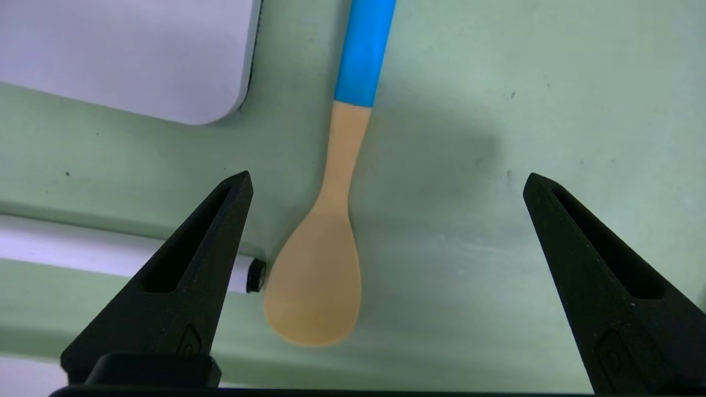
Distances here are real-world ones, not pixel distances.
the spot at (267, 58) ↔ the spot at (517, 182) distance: 10.9 cm.
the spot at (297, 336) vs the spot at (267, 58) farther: The spot at (297, 336).
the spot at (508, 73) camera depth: 13.3 cm.
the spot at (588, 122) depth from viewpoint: 13.8 cm.
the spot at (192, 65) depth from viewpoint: 11.1 cm.
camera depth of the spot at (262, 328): 16.6 cm.
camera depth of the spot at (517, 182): 14.5 cm.
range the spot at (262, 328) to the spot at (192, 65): 11.6 cm.
